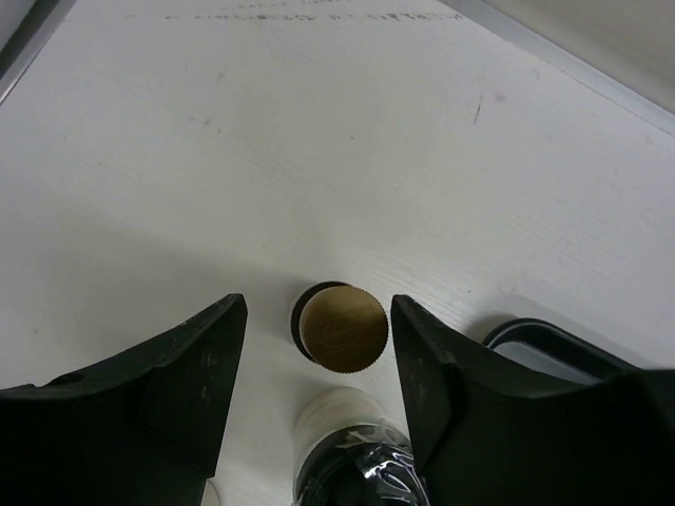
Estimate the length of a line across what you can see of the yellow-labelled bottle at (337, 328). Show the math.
Actual size: about 2.7 cm
Edges: (320, 364), (358, 288)
Size in the image = sqrt((358 - 320)^2 + (364 - 288)^2) = 85 px
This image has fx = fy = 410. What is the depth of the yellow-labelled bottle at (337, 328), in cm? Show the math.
Distance from the camera = focal length * actual size / size in the image = 410 * 2.7 / 85 = 13.0 cm
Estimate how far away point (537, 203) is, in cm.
30.5
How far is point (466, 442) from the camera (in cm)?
6.6
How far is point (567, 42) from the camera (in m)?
0.325
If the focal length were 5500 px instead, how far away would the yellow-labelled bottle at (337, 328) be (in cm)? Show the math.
Distance from the camera = focal length * actual size / size in the image = 5500 * 2.7 / 85 = 174.7 cm
